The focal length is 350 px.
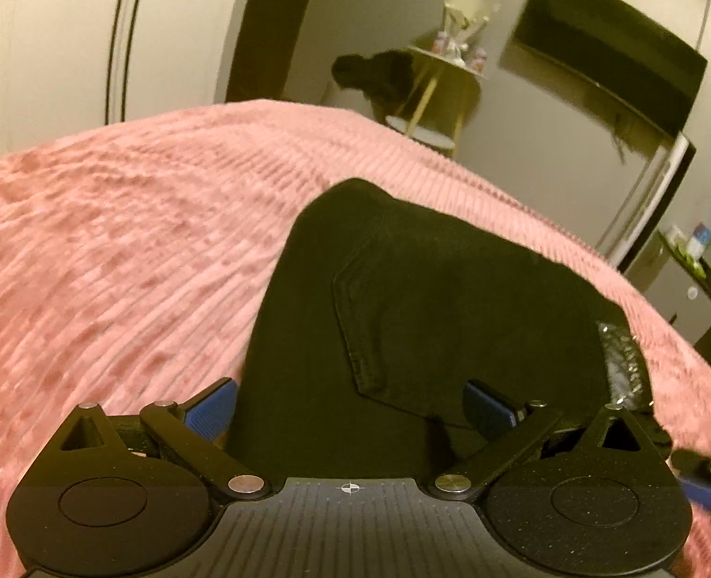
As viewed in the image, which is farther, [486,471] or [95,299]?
[95,299]

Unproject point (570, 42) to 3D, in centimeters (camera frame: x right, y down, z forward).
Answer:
(100.7, -115.3, 109.4)

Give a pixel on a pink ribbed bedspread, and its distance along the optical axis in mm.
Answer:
(128, 241), 223 mm

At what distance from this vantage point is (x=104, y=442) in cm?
6.4

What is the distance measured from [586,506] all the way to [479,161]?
1.93 m

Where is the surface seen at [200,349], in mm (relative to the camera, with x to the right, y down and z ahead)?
(-91, 35, 189)

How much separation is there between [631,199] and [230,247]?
6.023ft

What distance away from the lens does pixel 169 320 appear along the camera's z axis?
0.19m

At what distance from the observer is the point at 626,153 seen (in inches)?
48.27

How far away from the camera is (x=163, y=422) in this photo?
80 millimetres

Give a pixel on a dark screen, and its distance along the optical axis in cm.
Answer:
(606, 68), 104.8 cm

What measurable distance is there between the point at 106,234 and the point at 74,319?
8.6 cm

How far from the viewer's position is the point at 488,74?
1.47 meters

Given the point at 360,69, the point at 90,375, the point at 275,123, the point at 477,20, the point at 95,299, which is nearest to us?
the point at 90,375

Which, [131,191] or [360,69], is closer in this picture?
[131,191]

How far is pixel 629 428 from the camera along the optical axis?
0.224 ft

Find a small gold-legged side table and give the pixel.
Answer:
(442, 91)

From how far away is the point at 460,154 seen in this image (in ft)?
5.77

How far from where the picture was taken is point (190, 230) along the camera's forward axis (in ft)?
0.85

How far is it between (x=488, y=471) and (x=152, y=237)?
0.871 feet
